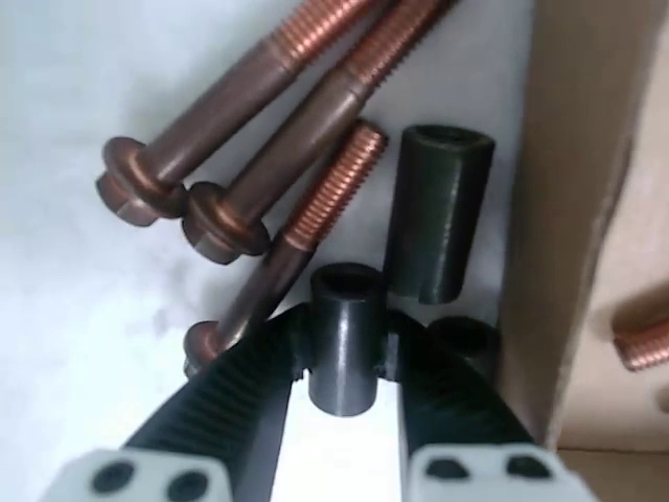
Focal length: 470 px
Pixel x=73, y=267 has a depth from the camera of 12.9 cm.
The short black sleeve at x=347, y=355 has a depth from the camera of 11.5 cm.
Pixel x=96, y=124 has a depth from the camera of 11.2 cm.
Pixel x=176, y=90 has a depth from the camera of 10.9 cm.
Pixel x=508, y=217 has a depth from the camera of 12.1 cm.
Pixel x=545, y=139 has a depth from the camera of 9.7 cm.
